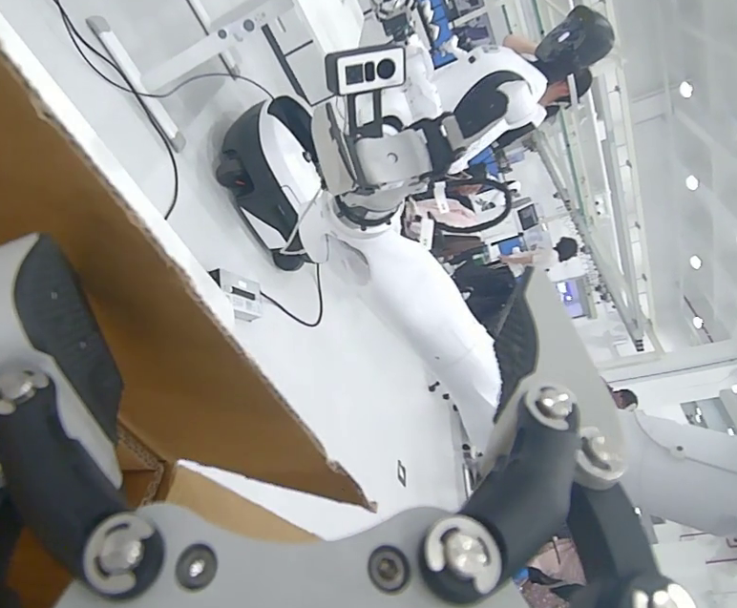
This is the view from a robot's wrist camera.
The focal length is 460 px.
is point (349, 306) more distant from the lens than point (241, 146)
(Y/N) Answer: Y
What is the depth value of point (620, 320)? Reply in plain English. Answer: It's roughly 7.94 metres from the lens.
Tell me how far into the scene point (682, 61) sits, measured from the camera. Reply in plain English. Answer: Roughly 6.47 metres.
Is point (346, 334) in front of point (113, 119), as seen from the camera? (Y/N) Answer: N
